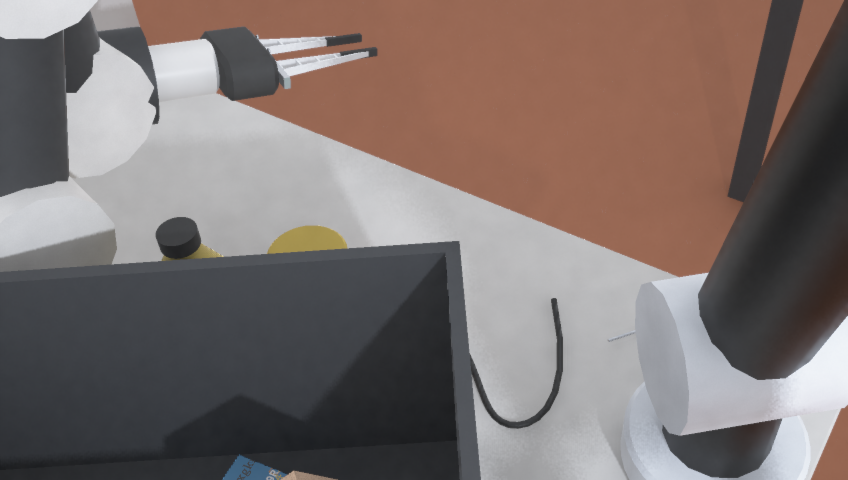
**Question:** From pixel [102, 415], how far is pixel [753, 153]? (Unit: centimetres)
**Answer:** 176.9 cm

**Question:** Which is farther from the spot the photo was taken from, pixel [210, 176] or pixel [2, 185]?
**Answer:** Pixel [210, 176]

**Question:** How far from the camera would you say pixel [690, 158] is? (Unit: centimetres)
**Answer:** 238.2 cm

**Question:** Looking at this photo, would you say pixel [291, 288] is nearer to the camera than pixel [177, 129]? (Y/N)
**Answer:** Y

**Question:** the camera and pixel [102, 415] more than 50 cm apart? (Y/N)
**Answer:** Y

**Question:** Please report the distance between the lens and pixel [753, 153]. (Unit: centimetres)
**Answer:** 215.1 cm

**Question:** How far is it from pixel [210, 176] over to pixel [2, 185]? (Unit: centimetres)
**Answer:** 37.1 cm

